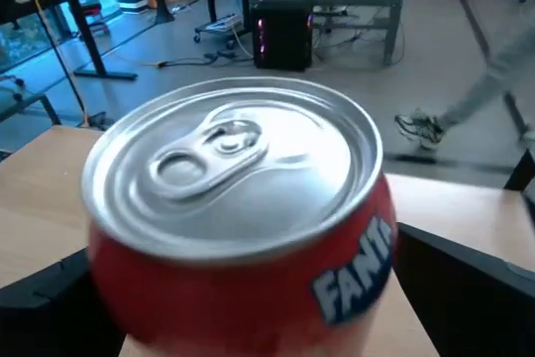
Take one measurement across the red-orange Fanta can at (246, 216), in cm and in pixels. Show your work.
Physical size ≈ 7.0 cm
Edge pixels: (89, 216), (394, 216)
Size in pixels = 394 − 89 = 305 px
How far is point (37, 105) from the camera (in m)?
2.699
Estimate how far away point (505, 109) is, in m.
2.030
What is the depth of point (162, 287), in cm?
6.1
